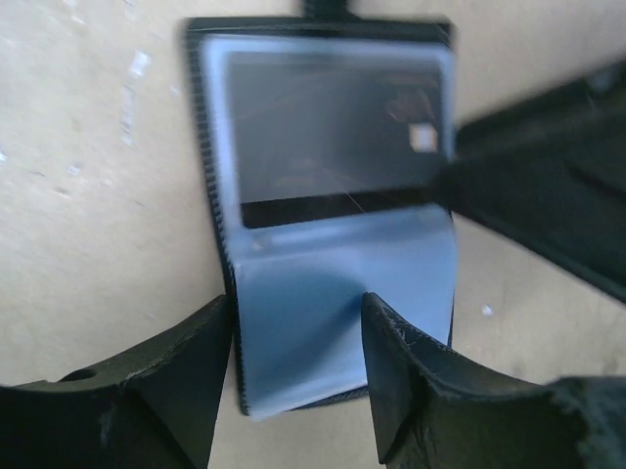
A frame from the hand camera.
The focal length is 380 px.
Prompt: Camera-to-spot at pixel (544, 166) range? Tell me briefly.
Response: Roughly 0.091 metres from the viewpoint.

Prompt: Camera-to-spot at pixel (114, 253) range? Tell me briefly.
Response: Roughly 0.134 metres from the viewpoint.

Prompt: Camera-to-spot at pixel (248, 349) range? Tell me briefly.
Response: Roughly 0.141 metres from the viewpoint.

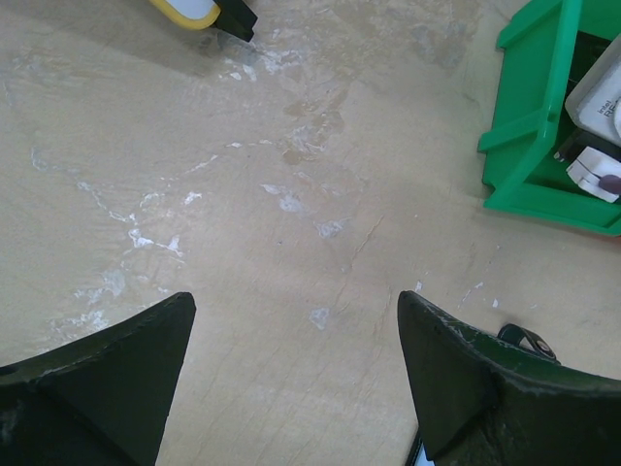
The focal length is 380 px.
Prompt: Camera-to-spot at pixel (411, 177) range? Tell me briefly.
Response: Roughly 0.309 metres from the viewpoint.

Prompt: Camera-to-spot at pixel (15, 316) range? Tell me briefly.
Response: Roughly 0.265 metres from the viewpoint.

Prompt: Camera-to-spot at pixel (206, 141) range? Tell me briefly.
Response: Roughly 0.285 metres from the viewpoint.

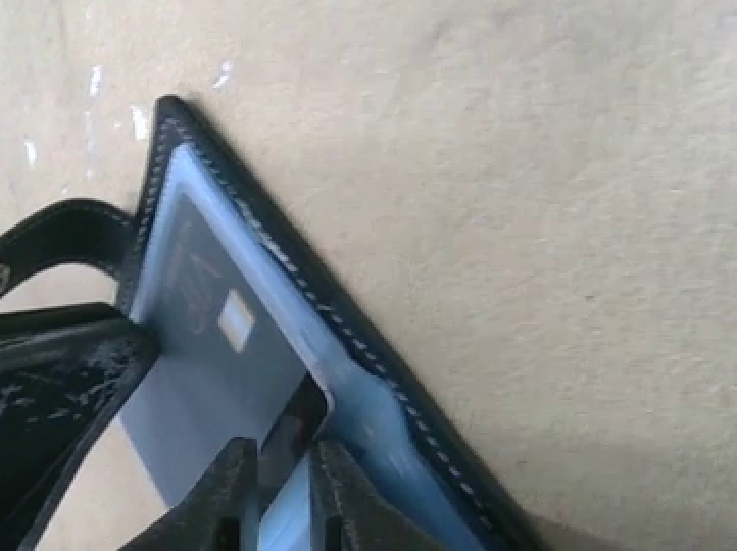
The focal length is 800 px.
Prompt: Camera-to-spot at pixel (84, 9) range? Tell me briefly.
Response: Roughly 0.188 metres from the viewpoint.

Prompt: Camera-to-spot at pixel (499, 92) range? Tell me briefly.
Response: Roughly 0.108 metres from the viewpoint.

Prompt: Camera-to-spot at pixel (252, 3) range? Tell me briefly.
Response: Roughly 0.142 metres from the viewpoint.

